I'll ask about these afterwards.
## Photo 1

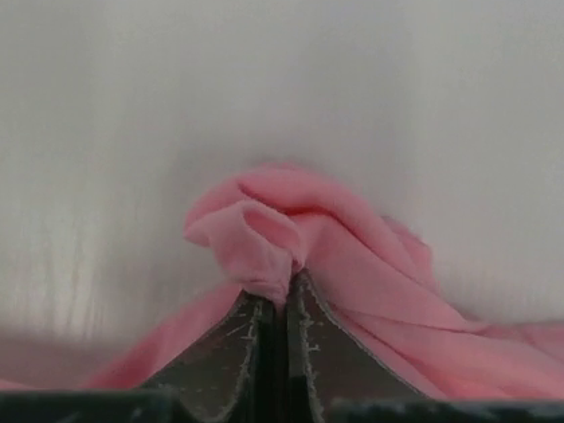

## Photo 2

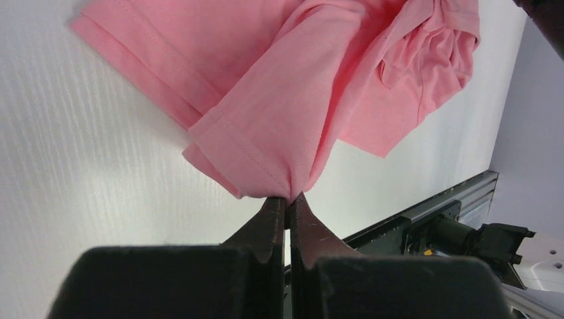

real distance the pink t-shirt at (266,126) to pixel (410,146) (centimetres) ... 33.0
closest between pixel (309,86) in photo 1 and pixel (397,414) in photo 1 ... pixel (397,414) in photo 1
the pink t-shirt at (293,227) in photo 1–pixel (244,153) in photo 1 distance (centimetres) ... 2.7
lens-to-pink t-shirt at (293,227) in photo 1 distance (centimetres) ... 15.1
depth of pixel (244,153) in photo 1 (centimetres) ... 16.2
